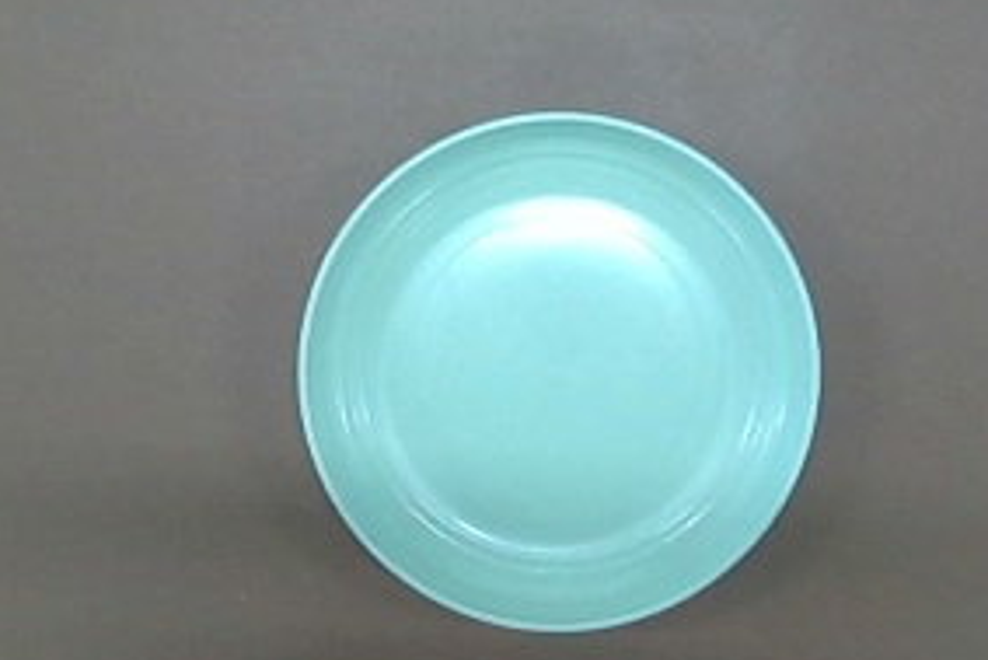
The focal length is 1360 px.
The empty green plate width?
0.199 m, roughly.
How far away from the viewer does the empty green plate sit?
That's 0.534 m.
